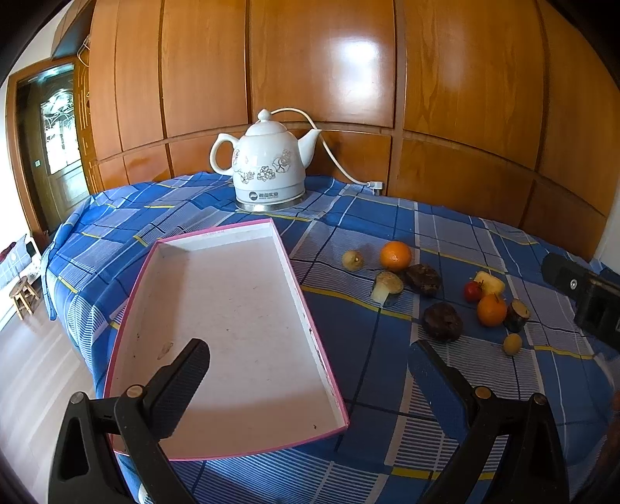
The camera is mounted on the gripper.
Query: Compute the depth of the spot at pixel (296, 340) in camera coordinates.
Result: about 210mm
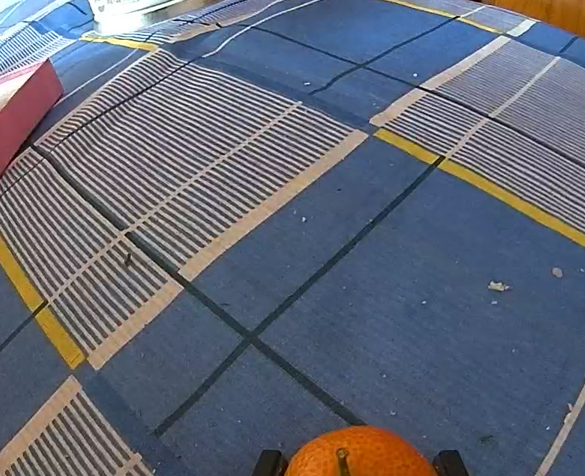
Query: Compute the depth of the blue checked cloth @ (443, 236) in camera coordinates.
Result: about 163mm
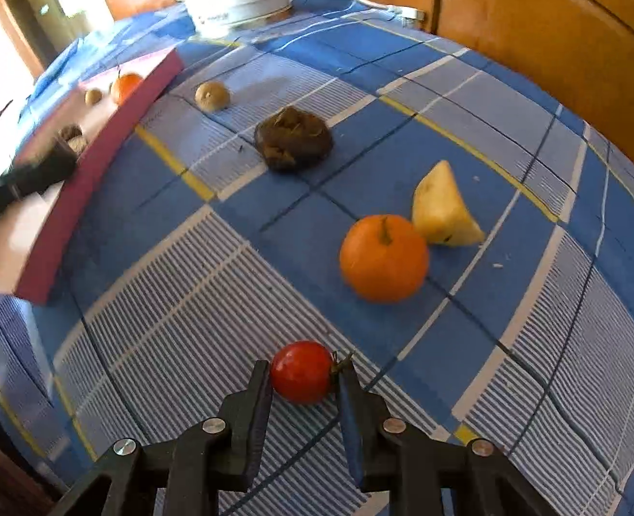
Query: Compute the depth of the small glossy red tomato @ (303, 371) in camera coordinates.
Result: about 104mm
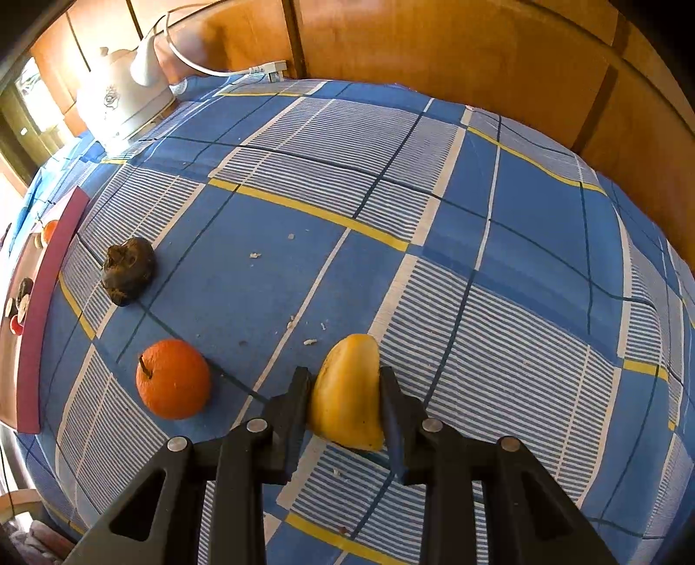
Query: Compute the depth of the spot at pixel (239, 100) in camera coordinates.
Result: about 246mm
